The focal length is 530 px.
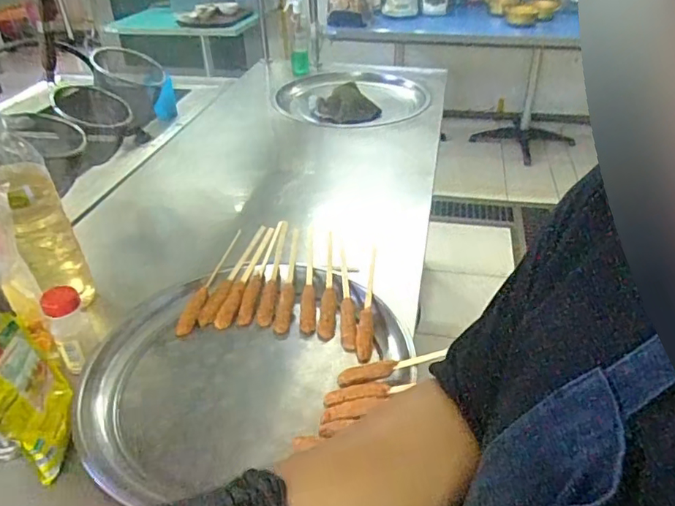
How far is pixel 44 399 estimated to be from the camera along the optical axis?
0.66 metres

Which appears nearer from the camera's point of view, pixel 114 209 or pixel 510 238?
pixel 114 209

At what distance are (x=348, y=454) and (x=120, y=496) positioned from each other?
346 mm

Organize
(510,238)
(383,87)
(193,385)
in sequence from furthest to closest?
(510,238)
(383,87)
(193,385)

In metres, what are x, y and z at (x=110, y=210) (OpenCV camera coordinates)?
(-0.476, -0.088, 1.128)

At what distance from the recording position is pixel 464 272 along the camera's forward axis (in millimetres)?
2378

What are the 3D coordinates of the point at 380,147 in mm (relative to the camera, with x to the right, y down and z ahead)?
(127, -309, 1542)

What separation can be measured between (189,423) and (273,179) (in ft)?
2.45

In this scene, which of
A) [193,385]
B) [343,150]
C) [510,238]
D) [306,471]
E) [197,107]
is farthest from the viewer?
[510,238]

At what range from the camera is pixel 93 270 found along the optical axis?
1117 mm

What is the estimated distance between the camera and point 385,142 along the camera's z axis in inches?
60.67

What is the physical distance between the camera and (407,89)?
1.80 metres

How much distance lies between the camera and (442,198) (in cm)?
286.1

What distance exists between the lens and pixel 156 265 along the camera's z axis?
3.911 feet

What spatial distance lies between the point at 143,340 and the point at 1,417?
0.22 m

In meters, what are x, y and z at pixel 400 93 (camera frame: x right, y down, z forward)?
(0.215, -0.544, 1.789)

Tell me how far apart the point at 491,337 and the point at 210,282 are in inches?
22.21

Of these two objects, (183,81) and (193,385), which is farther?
(183,81)

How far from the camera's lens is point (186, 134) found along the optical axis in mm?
1516

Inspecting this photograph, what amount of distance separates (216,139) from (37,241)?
2.697 ft

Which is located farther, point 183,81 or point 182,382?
point 183,81

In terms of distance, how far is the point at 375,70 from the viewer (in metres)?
1.94

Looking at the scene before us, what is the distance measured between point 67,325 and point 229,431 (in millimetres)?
270
